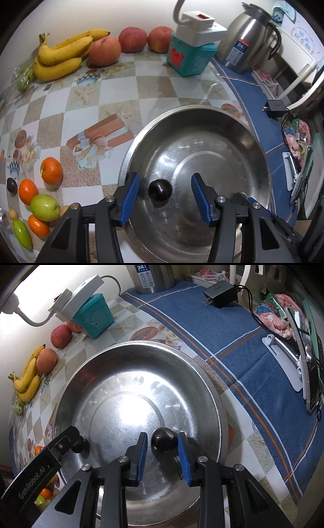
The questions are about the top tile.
* **depth excess of point (165, 62) over point (219, 156):** 66 mm
* **the steel bowl near (202, 113) ↔ point (165, 62) distance:** 172 mm
* **depth to the steel bowl near (202, 113):** 172 mm
* **straight-line distance point (219, 156) to point (77, 71):** 333 mm
* **depth at point (129, 203):** 84 mm
